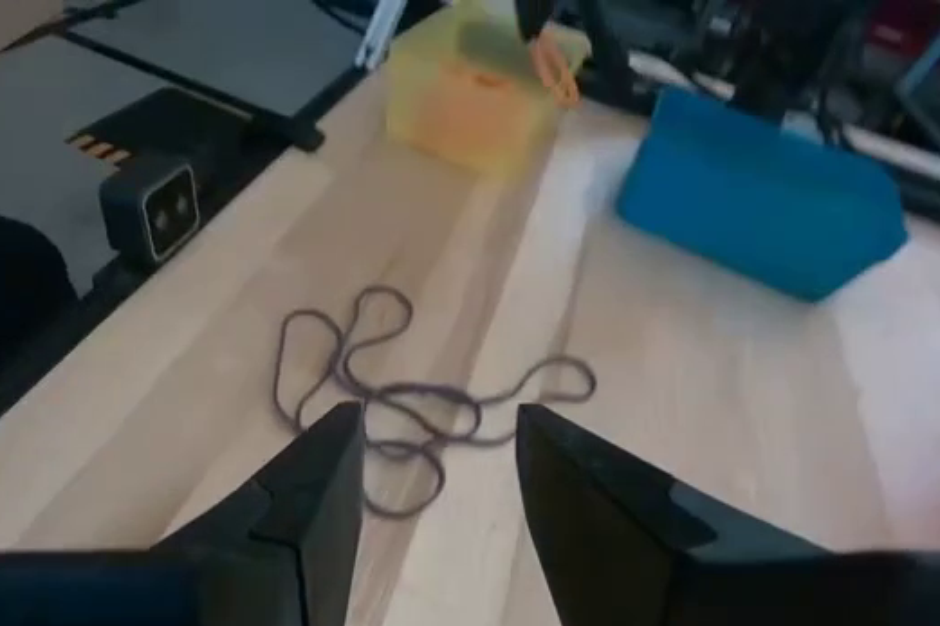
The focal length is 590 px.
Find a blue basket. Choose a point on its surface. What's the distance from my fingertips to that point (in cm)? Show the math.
Where the fingertips would meet: at (441, 427), depth ~ 10.9 cm
Blue basket: at (767, 201), depth ~ 39.7 cm
Ahead = object depth - fingertip depth = 39.7 - 10.9 = 28.8 cm
Right of the fingertips ~ 25.2 cm
Down from the fingertips ~ -10.6 cm
Straight-line distance = sqrt(ahead**2 + right**2 + down**2) = sqrt(28.8**2 + 25.2**2 + (-10.6)**2) = 39.7 cm
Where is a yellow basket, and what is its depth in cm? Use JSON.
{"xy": [471, 100], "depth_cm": 42.5}
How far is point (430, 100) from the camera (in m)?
0.438
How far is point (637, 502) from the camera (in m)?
0.069
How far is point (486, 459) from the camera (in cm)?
28.8
